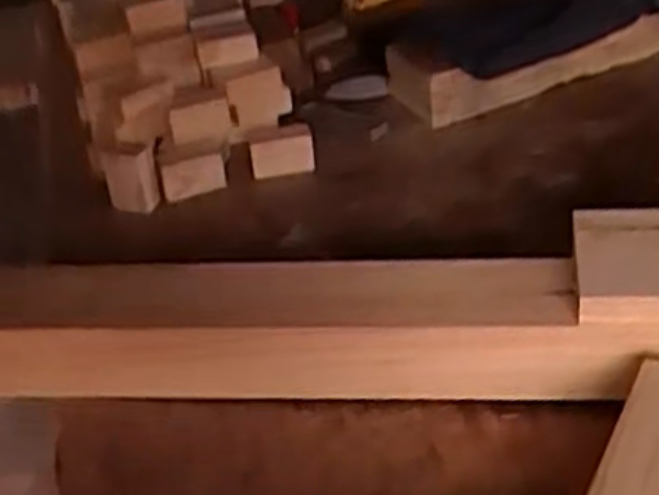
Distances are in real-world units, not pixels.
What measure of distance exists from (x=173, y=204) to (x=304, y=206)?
0.15 metres

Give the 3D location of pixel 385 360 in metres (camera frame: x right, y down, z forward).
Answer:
(0.041, 0.084, 0.761)

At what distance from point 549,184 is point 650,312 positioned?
13.30 inches

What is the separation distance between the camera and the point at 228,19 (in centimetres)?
115.6

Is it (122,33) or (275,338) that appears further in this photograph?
(122,33)

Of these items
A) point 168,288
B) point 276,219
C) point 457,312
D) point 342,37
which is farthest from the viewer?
point 342,37

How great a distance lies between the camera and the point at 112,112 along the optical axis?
1108mm

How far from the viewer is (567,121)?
3.655 feet

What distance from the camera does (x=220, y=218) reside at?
111.4cm

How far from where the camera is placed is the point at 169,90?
114.8 cm

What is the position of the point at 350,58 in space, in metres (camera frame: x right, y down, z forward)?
(0.025, -0.226, 1.261)

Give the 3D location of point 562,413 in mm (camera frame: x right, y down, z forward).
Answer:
(177, 125, 773)

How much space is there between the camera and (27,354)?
2.678ft

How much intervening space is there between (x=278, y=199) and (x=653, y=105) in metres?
0.41

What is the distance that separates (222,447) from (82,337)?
0.448ft

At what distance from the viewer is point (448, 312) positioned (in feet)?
2.48

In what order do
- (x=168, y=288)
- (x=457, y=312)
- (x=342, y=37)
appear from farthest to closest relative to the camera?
1. (x=342, y=37)
2. (x=168, y=288)
3. (x=457, y=312)

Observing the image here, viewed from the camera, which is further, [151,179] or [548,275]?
[151,179]

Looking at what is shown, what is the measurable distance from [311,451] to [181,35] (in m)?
0.56

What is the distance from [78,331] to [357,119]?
474 millimetres

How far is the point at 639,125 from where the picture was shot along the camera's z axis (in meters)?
1.08

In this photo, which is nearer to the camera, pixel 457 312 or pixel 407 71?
pixel 457 312

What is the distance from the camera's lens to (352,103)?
1.19 metres
